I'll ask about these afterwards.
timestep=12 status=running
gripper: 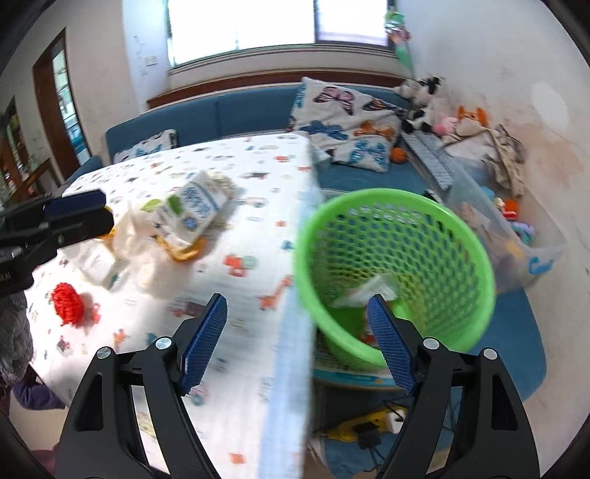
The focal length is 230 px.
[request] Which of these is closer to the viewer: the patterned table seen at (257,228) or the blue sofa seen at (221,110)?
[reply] the patterned table
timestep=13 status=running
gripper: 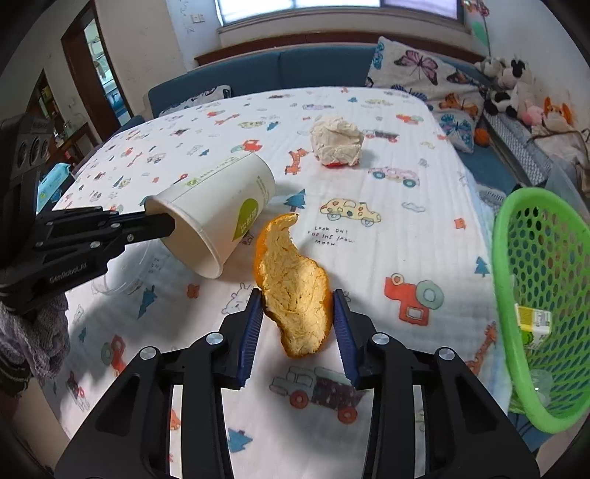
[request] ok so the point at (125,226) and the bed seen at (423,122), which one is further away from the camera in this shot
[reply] the bed seen at (423,122)
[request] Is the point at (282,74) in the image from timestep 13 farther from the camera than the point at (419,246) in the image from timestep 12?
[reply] yes
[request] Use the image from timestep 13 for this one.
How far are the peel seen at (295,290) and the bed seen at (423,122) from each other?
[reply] 32.4 cm
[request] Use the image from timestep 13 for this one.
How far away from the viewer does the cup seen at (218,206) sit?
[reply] 11.3 cm
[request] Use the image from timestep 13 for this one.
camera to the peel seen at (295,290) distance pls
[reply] 11.6 cm
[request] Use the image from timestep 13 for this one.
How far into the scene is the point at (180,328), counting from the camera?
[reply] 14.1 cm
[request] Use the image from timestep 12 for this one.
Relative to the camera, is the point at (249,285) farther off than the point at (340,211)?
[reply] no
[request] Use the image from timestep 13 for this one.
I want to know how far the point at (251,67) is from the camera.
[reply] 98.0 cm
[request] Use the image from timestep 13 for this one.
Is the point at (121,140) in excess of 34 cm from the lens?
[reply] yes
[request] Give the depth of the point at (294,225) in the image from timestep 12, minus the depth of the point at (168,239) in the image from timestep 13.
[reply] 16.5 cm
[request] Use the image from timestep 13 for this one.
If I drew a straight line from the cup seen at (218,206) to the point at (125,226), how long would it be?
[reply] 7.8 cm
